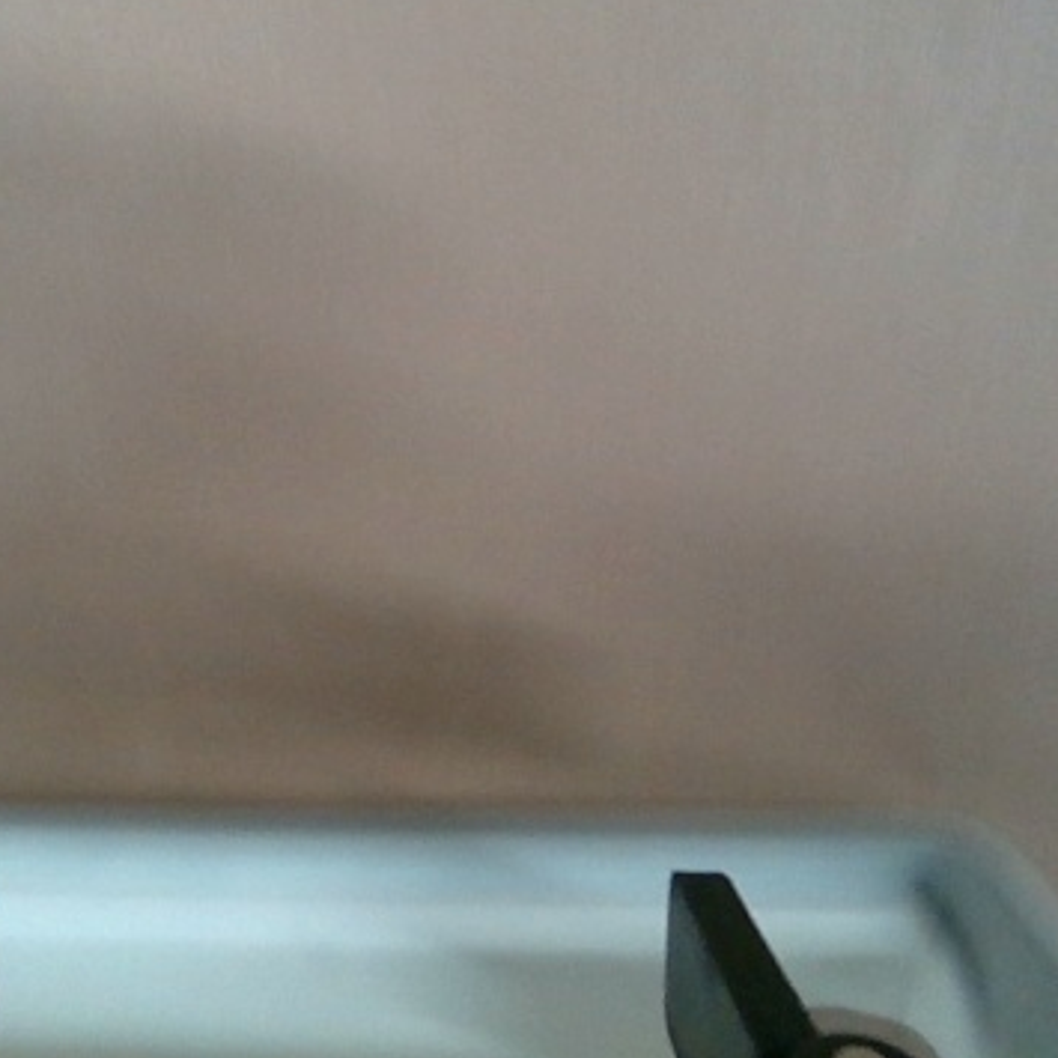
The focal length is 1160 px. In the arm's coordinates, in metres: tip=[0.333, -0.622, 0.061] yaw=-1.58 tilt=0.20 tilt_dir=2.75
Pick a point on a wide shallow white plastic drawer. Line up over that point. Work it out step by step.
Wide shallow white plastic drawer: pixel (329, 961)
Spot straight below the gripper: (374, 714)
Gap right in the image: about -0.008 m
Gap up in the image: about -0.039 m
Image right, in the arm's axes = (cos(yaw), sin(yaw)) = (cos(-1.58), sin(-1.58)) = (-0.009, -1.000)
Image up, in the arm's axes = (-sin(yaw), cos(yaw)) = (1.000, -0.009)
Move = gap right * image right + gap up * image up = -0.008 * (-0.009, -1.000) + (-0.039) * (1.000, -0.009) = (-0.039, 0.008) m
Target = tip + move = (0.333, -0.622) + (-0.039, 0.008) = (0.294, -0.614) m
Distance to move = sqrt((-0.039)^2 + 0.008^2) = 0.040 m
Lined up to begin with (within 0.02 m)? 0.040 >= 0.02, so no
